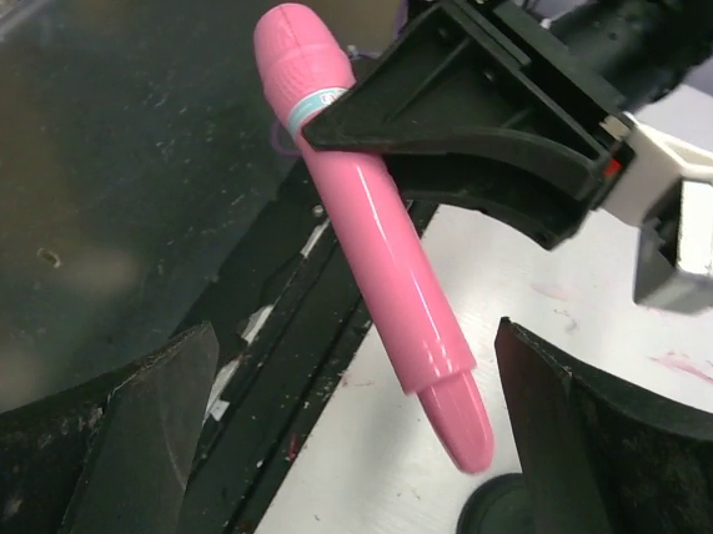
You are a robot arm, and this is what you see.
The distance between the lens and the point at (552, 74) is 19 cm.
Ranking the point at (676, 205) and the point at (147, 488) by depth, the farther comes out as the point at (676, 205).
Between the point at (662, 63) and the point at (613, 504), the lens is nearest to the point at (613, 504).
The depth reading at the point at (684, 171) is 17 cm.
